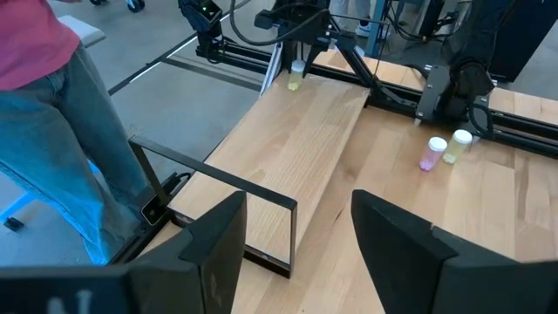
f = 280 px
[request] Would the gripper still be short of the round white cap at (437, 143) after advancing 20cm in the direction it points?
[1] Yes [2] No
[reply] 1
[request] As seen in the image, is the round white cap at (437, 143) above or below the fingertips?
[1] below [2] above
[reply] 2
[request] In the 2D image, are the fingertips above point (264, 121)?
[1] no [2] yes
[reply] 1
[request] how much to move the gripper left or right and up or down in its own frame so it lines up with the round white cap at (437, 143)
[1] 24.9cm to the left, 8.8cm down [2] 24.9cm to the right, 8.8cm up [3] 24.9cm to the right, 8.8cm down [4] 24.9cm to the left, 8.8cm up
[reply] 3
